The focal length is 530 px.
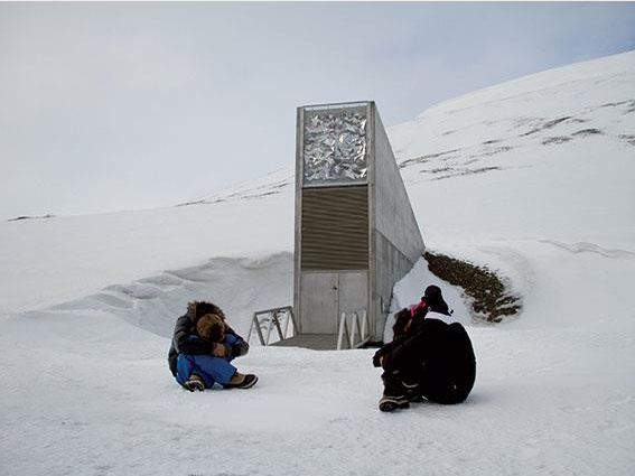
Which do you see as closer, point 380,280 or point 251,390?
point 251,390

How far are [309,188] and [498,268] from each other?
8.21m

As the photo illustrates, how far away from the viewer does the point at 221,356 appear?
5.05 metres

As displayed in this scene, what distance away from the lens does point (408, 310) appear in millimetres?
4538

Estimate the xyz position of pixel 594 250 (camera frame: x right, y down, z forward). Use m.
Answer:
(9.23, 0.41, 17.72)

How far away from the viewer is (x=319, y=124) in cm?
1330

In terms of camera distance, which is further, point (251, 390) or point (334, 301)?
point (334, 301)

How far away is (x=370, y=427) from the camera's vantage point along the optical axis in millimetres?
3728

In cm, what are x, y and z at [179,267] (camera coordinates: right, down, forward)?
(-411, 87, 1587)

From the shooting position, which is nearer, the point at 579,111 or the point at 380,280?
the point at 380,280

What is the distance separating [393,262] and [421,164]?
99.2 ft

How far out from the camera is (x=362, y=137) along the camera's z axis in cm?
1298

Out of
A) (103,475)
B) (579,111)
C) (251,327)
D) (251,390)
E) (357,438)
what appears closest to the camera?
(103,475)

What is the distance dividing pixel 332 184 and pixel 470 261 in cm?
787

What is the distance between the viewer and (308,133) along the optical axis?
13.3 meters

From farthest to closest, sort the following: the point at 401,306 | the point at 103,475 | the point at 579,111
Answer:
1. the point at 579,111
2. the point at 401,306
3. the point at 103,475

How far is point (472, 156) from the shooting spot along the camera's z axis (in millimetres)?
41861

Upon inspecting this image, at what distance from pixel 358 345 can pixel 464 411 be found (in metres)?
6.93

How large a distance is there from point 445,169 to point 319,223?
93.7 feet

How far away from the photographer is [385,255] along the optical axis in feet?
44.5

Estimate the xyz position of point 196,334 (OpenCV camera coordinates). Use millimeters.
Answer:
(-1149, 915, 5052)

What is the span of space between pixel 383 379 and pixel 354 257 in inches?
323

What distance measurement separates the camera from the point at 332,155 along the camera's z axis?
13.1 meters
